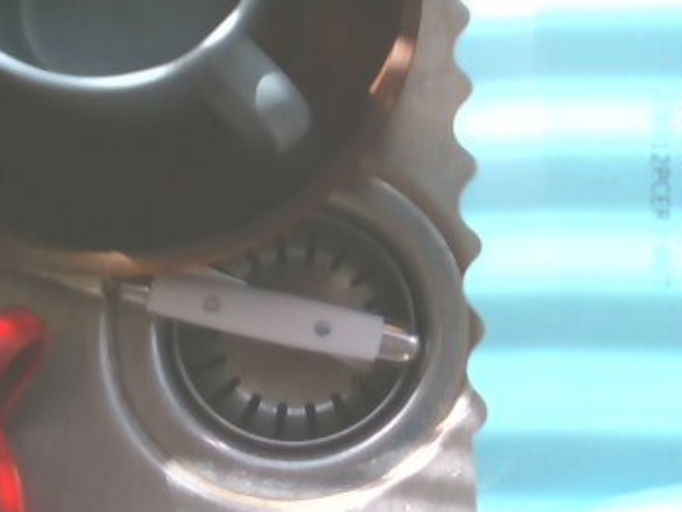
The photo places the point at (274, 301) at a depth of 374 millimetres.
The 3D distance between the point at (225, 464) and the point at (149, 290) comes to 59 millimetres.
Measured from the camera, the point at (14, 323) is 328 millimetres away.
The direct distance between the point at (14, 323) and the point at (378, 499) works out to 123 millimetres.
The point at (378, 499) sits 371 millimetres from the camera.
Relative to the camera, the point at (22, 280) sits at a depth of 382 millimetres.
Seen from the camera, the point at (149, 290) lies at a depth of 373 millimetres.
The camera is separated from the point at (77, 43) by 370 millimetres.
